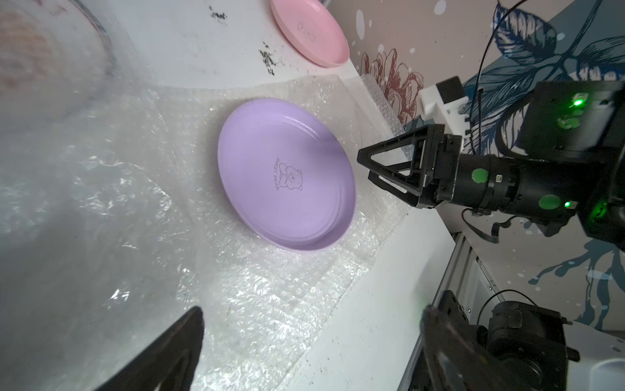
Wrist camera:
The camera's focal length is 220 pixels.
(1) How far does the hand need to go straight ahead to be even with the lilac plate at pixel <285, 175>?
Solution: 21.3 cm
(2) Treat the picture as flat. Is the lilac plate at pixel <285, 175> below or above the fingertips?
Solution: Above
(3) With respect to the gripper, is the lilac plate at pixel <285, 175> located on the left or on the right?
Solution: Left
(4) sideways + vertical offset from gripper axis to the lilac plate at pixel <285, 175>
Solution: Left 3.4 cm / down 2.9 cm
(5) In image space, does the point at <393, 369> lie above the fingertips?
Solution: No
